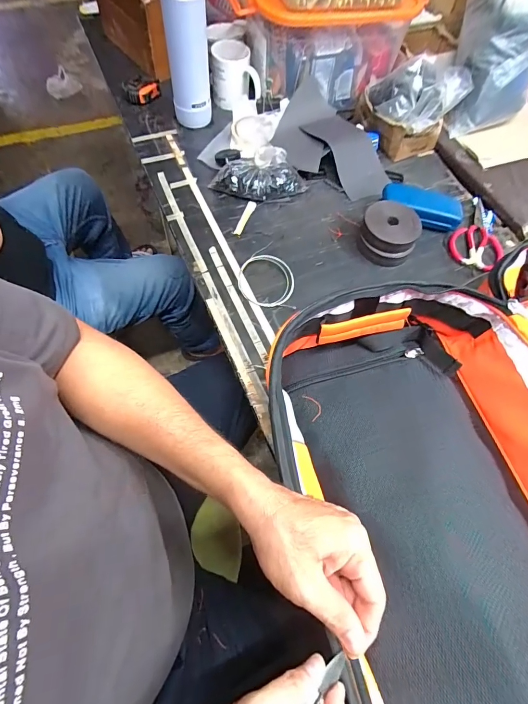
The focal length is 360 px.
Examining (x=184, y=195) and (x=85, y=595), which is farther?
(x=184, y=195)

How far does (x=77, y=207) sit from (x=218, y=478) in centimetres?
104.5

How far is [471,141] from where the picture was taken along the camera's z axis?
0.77 metres

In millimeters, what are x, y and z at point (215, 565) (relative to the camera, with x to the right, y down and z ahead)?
(-75, 334, 556)

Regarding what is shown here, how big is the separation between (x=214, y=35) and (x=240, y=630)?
1.12 meters

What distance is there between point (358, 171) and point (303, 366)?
0.46 m

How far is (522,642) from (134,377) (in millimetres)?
523

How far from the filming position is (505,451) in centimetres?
46.9

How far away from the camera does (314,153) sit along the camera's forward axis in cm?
74.4

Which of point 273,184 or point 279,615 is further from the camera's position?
point 273,184

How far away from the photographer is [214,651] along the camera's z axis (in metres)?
0.43

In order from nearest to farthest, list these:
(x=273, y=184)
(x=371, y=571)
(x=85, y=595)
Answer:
(x=85, y=595) → (x=371, y=571) → (x=273, y=184)

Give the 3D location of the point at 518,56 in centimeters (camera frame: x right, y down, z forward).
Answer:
(48.9, -56.7, 68.5)

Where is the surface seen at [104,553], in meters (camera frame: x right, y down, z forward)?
(-0.124, 0.157, 0.277)

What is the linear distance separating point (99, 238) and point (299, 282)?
0.80m

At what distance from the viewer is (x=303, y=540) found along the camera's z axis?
0.27 meters

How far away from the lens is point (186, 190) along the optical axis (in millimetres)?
696

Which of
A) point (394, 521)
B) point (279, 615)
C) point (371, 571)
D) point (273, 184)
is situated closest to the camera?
point (371, 571)

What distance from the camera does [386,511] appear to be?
1.527 feet

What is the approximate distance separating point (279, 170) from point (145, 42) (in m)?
0.44

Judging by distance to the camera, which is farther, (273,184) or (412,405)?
(273,184)

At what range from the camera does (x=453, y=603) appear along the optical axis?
1.400 feet

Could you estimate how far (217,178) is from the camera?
678 millimetres
